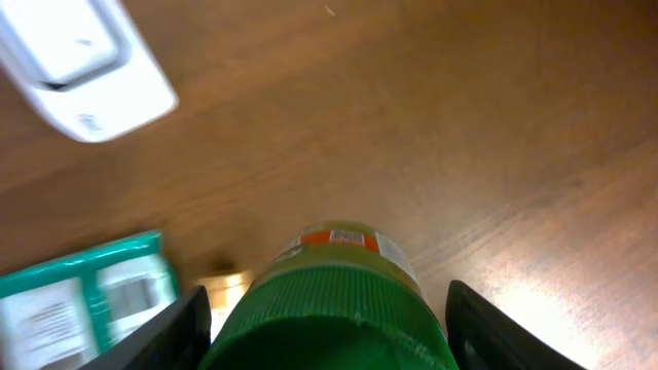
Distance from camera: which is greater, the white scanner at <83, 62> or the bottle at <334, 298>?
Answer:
the white scanner
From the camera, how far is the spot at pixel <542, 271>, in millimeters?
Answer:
392mm
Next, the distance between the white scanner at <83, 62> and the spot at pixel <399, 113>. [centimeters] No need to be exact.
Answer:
30cm
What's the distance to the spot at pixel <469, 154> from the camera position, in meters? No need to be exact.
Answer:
0.40m
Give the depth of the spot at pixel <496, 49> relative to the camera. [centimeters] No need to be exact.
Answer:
43cm
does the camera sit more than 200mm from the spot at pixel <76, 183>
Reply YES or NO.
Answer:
YES
